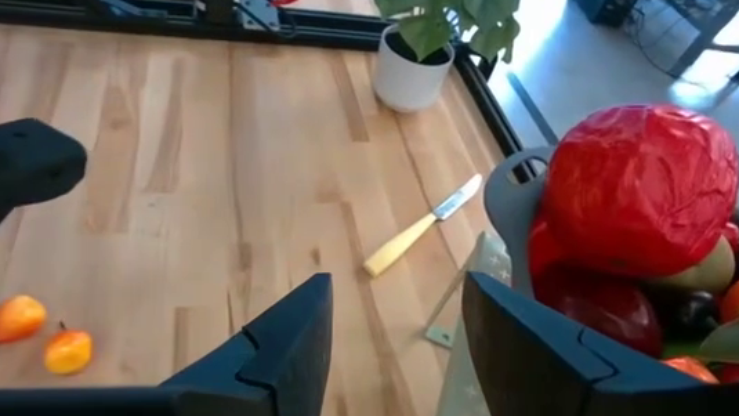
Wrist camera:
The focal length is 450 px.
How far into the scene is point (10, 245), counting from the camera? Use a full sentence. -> Seen from the camera, point (10, 245) lies at a depth of 37.5 centimeters.
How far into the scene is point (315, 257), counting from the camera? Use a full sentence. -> Seen from the camera, point (315, 257) lies at a depth of 43.8 centimeters.
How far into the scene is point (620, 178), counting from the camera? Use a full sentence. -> Seen from the camera, point (620, 178) lies at a depth of 18.6 centimeters.
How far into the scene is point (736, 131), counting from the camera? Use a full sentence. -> Seen from the camera, point (736, 131) lies at a depth of 267.1 centimeters.
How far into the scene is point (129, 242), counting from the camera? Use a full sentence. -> Seen from the camera, point (129, 242) lies at a depth of 40.3 centimeters.
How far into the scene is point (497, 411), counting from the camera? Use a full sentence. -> Seen from the camera, point (497, 411) lies at a depth of 8.7 centimeters.
